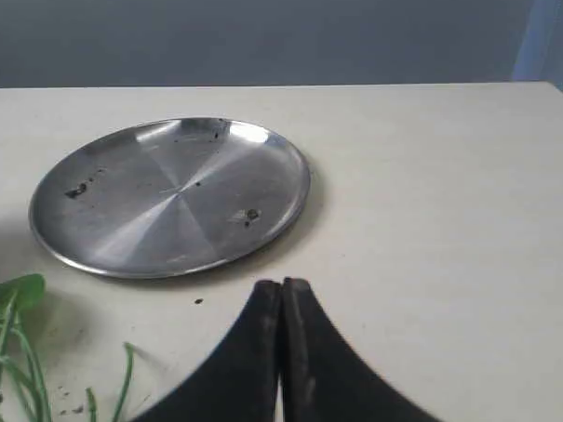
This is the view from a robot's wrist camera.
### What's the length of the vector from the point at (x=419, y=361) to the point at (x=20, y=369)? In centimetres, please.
25.8 cm

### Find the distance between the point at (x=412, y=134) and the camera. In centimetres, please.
54.4 cm

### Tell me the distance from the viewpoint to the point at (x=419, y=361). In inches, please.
12.0 in

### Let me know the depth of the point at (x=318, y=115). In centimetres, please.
59.3 cm

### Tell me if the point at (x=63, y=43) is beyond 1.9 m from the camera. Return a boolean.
False

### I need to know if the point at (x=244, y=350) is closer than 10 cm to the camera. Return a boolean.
True

